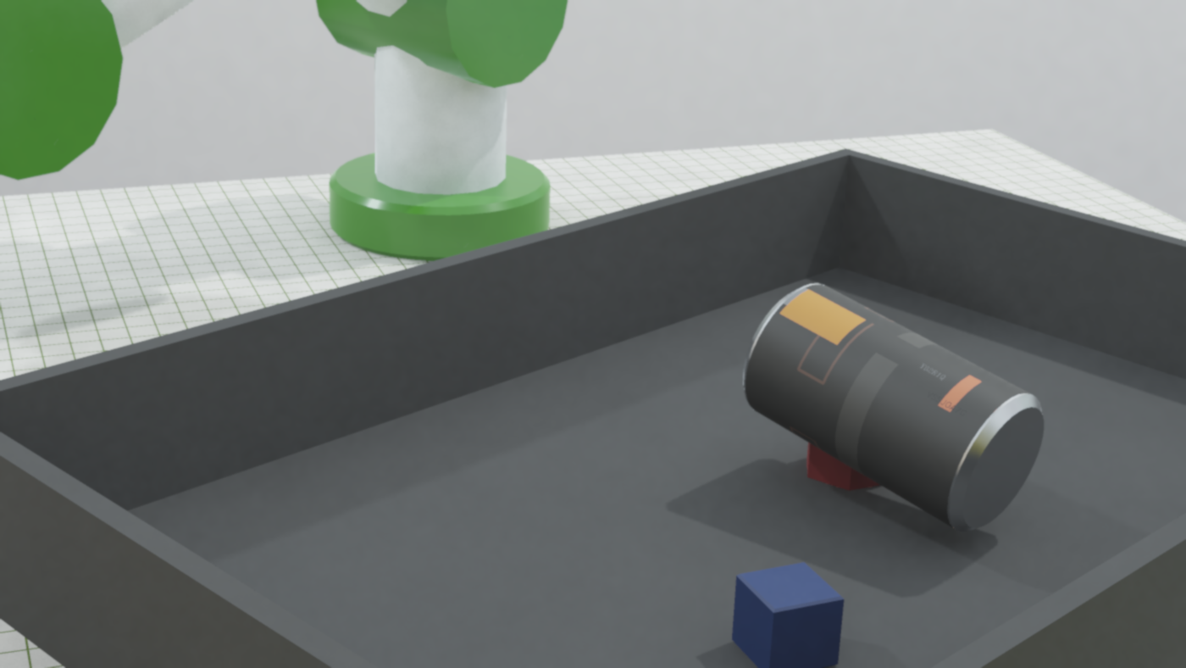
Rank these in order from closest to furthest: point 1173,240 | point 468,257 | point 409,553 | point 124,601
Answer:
point 124,601 < point 409,553 < point 468,257 < point 1173,240

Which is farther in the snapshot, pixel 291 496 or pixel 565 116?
pixel 565 116

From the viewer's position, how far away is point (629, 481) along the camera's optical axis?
0.861 metres

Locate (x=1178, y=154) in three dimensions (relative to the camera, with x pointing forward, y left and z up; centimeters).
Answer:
(394.7, -123.9, 37.9)

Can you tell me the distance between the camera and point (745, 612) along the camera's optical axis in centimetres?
71.7

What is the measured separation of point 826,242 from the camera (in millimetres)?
1137

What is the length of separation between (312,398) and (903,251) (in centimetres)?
40.7

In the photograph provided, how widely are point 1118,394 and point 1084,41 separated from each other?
2.987 meters

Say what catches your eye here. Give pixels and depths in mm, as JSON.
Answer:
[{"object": "can", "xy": [894, 406], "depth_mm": 791}]

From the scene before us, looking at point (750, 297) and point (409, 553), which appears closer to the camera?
point (409, 553)

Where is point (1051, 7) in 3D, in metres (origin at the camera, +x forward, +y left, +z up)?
(3.765, -0.925, 0.659)

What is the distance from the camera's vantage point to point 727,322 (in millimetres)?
1058

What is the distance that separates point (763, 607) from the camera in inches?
27.63

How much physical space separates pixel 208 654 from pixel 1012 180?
881 millimetres

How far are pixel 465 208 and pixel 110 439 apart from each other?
38.2 centimetres

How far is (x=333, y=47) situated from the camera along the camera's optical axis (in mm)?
3499

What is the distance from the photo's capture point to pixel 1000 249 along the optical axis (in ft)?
3.502

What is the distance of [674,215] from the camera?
40.44 inches
